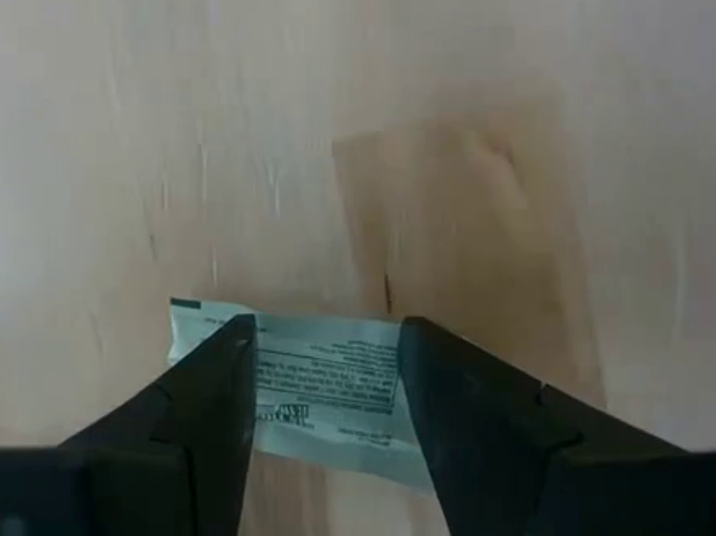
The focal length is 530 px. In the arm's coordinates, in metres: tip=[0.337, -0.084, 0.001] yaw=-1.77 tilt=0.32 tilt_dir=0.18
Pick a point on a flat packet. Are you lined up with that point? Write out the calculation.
Flat packet: at (319, 393)
Spot straight below the gripper: (332, 338)
Offset right in the image: about -0.002 m
Offset up in the image: about -0.010 m
Image right, in the arm's axes = (cos(yaw), sin(yaw)) = (cos(-1.77), sin(-1.77)) = (-0.198, -0.980)
Image up, in the arm's axes = (-sin(yaw), cos(yaw)) = (0.980, -0.198)
Move = offset right * image right + offset up * image up = -0.002 * (-0.198, -0.980) + (-0.010) * (0.980, -0.198) = (-0.009, 0.004) m
Goal = tip + move = (0.337, -0.084) + (-0.009, 0.004) = (0.328, -0.080) m
Distance to move = sqrt((-0.009)^2 + 0.004^2) = 0.010 m
Lined up (within 0.02 m)? 0.010 < 0.02, so yes
